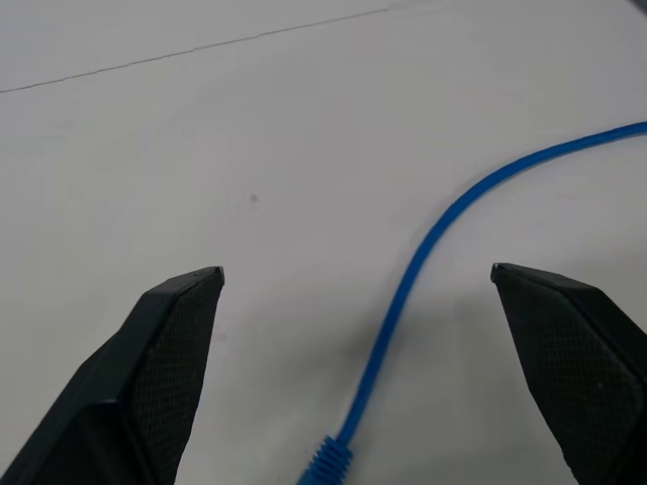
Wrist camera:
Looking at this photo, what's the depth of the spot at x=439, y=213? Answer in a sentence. The distance between the lens and the spot at x=439, y=213 is 16.0 cm.
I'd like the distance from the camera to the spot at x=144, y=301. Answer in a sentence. Seen from the camera, the spot at x=144, y=301 lies at a depth of 7.3 cm.
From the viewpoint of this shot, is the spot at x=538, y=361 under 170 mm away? Yes
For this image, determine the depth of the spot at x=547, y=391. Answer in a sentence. The distance between the lens and the spot at x=547, y=391 is 7.7 cm.
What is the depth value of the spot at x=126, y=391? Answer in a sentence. Seen from the camera, the spot at x=126, y=391 lies at a depth of 5.7 cm.
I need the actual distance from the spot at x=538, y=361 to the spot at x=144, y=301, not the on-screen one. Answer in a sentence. A straight line from the spot at x=538, y=361 to the spot at x=144, y=301 would be 7.8 cm long.
